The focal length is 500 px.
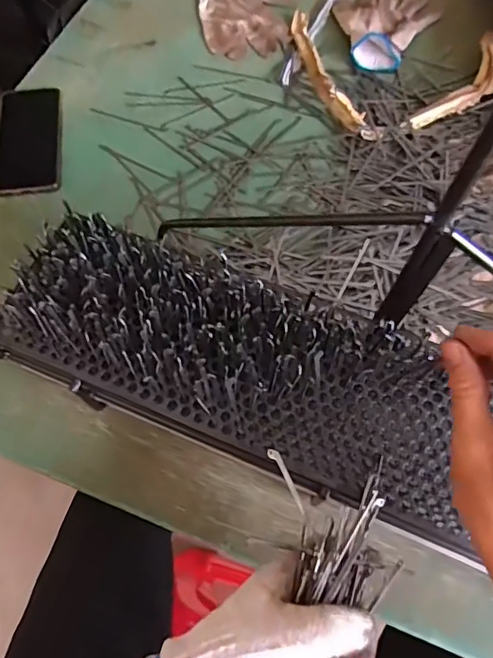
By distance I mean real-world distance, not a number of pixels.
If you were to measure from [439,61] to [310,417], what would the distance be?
0.58 m

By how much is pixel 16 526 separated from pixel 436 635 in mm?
823

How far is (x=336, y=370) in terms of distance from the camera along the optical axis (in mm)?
398

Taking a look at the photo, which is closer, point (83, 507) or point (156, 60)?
point (83, 507)

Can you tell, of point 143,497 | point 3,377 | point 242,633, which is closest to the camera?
point 242,633

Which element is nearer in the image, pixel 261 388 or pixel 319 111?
pixel 261 388

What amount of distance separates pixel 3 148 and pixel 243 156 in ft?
0.96

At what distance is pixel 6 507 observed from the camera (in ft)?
3.20

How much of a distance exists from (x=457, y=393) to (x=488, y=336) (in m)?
0.04

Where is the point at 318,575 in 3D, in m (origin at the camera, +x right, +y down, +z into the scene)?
(0.044, 0.150, 0.305)

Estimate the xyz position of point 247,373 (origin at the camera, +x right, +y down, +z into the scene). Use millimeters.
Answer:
(1, 34, 386)

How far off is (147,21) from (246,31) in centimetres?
14.7

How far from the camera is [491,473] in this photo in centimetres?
25.5

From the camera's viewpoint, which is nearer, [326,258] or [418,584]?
[418,584]

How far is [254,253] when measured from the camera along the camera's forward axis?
0.54m

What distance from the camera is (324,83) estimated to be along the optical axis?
618 mm

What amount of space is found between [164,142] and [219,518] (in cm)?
44.4

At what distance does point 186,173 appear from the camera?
1.966 ft

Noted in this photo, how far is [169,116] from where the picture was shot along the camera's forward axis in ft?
2.12

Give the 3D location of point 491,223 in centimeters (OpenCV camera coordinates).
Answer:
(27.3, -11.8, 55.4)

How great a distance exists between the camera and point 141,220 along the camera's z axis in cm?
57.5

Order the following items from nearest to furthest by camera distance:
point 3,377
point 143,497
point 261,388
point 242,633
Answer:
point 242,633 < point 261,388 < point 143,497 < point 3,377

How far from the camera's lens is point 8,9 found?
4.046 ft
